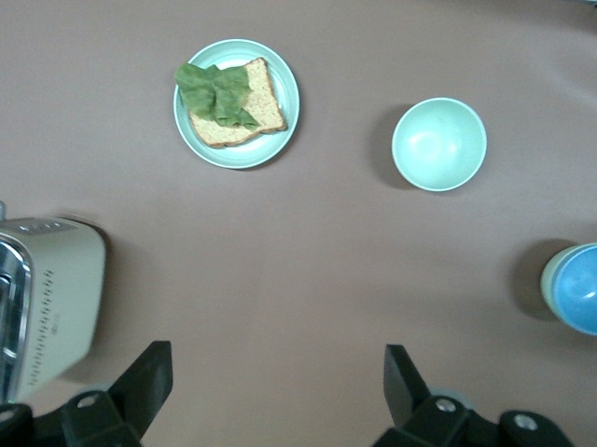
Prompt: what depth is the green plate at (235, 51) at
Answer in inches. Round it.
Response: approx. 22 inches

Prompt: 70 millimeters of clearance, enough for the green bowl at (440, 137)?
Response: no

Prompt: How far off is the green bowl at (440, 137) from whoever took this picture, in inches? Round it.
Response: approx. 22 inches

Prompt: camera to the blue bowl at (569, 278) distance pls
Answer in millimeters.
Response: approx. 555 millimeters

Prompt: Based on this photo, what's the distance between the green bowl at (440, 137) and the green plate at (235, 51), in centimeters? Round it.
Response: approx. 35 centimeters

